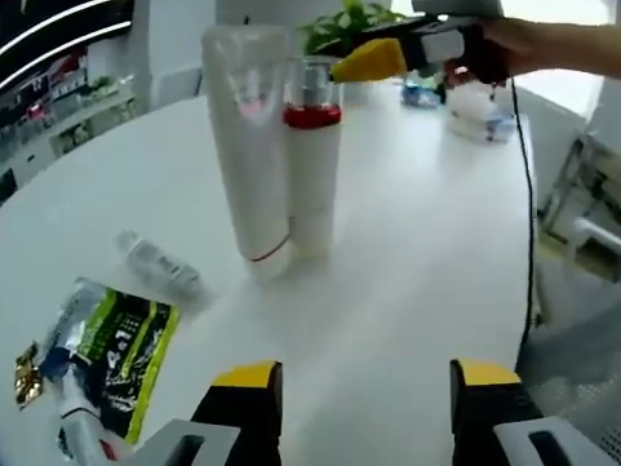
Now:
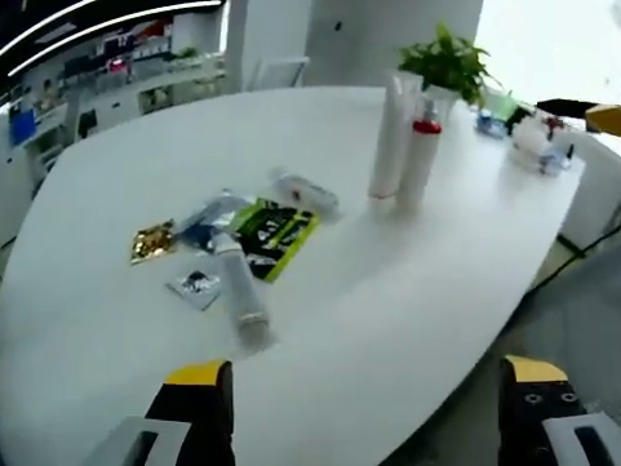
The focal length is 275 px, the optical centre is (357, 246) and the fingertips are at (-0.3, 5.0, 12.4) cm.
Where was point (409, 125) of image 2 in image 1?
[279, 122]
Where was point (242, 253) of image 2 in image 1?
[85, 412]
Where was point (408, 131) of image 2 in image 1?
[279, 131]
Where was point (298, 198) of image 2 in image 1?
[149, 282]
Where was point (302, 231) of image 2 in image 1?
[159, 342]
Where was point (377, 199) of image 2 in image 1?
[254, 262]
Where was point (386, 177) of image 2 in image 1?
[255, 228]
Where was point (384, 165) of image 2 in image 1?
[244, 210]
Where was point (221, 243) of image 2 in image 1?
[61, 397]
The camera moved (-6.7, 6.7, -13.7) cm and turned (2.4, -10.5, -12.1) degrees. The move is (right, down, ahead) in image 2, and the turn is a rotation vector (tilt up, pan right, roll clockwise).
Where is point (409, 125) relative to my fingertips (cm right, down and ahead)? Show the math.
In image 1: (279, 122)
Lens distortion: too large to triangulate
Depth by eye: about 29.5 cm
Right of the camera: about 6.2 cm
Down from the camera: about -14.2 cm
Offset = (right, down, depth) - fingertips = (6.2, -14.2, 29.5) - (-0.3, 5.0, 12.4) = (6.5, -19.2, 17.1) cm
Between the fingers? no
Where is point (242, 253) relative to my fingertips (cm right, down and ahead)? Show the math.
In image 1: (85, 412)
Lens distortion: too large to triangulate
Depth by eye: about 24.1 cm
Right of the camera: about -10.8 cm
Down from the camera: about 0.6 cm
Offset = (right, down, depth) - fingertips = (-10.8, 0.6, 24.1) - (-0.3, 5.0, 12.4) = (-10.5, -4.4, 11.7) cm
Between the fingers? no
